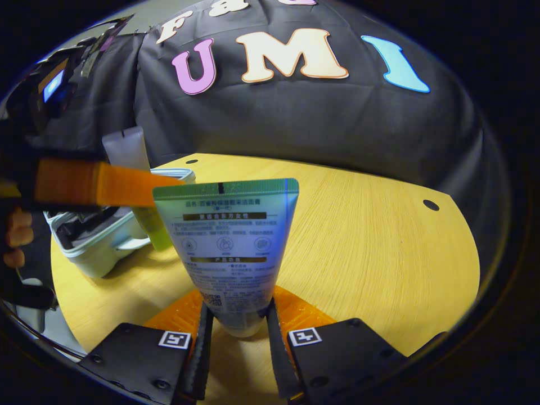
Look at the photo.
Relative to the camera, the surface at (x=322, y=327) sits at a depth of 68 mm.
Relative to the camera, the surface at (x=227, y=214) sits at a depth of 63 mm.
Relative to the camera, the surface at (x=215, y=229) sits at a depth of 64 mm.
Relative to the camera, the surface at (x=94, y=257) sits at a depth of 153 mm.
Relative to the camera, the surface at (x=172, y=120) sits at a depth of 745 mm.
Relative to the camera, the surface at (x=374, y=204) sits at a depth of 354 mm.
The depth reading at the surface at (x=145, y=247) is 258 mm.
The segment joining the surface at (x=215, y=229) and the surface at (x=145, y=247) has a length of 291 mm.
